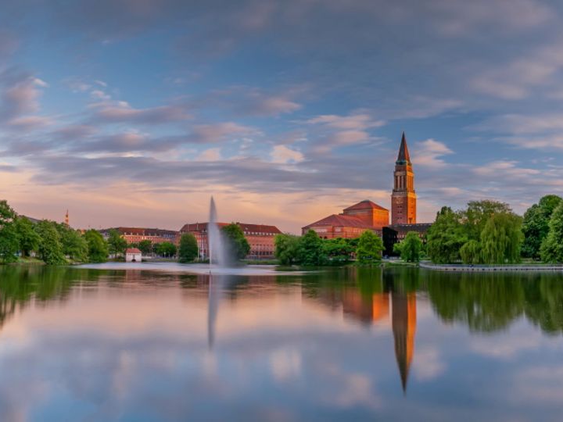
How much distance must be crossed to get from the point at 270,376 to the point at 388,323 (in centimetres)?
958

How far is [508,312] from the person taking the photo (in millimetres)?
25829

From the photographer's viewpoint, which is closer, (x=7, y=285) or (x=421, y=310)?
(x=421, y=310)

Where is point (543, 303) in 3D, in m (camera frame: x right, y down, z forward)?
(13.79, 4.87, 29.08)

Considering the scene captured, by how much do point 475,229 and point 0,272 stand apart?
54.3m

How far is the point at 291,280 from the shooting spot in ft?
165

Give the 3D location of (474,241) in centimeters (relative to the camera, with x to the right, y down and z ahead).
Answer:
(2295, 367, 6588)

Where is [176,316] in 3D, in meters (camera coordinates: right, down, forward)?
(-4.46, 4.49, 23.47)

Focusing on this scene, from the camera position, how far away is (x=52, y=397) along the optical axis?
38.6ft

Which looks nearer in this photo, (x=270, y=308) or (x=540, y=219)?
(x=270, y=308)

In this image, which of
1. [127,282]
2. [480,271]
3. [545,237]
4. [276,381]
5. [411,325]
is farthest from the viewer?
[545,237]

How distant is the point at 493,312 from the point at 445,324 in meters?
5.32

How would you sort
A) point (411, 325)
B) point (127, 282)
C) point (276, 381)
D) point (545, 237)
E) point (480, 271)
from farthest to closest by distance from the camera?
point (545, 237)
point (480, 271)
point (127, 282)
point (411, 325)
point (276, 381)

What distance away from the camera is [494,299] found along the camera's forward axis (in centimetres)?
3117

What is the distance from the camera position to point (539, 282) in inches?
1766

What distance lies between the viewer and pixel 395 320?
22672mm

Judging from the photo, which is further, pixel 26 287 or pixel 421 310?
pixel 26 287

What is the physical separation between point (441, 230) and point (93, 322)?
57705 millimetres

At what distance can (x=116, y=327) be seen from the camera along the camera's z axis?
67.9 feet

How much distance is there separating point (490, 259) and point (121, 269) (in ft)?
160

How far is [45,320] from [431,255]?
58.3 meters

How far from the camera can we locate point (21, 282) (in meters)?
42.4

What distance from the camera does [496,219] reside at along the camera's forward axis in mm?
65062
